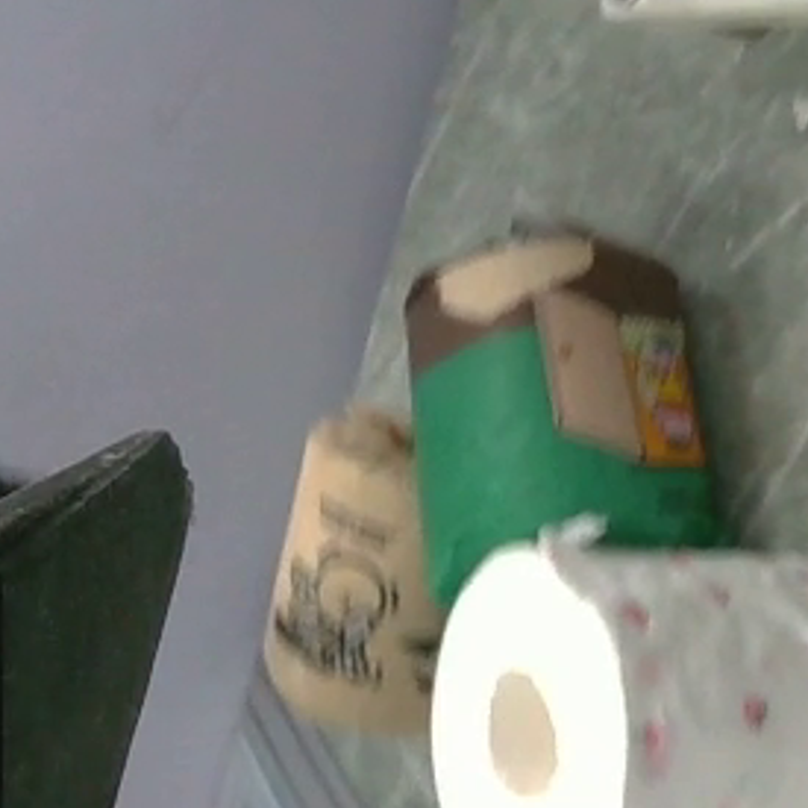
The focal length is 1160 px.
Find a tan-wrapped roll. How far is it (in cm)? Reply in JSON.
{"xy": [354, 636], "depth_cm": 50.4}
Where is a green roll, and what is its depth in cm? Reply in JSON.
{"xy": [547, 368], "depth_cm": 41.9}
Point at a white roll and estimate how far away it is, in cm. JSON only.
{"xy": [665, 730], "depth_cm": 31.9}
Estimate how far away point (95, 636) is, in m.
0.12
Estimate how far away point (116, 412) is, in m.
0.70
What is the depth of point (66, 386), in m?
0.68
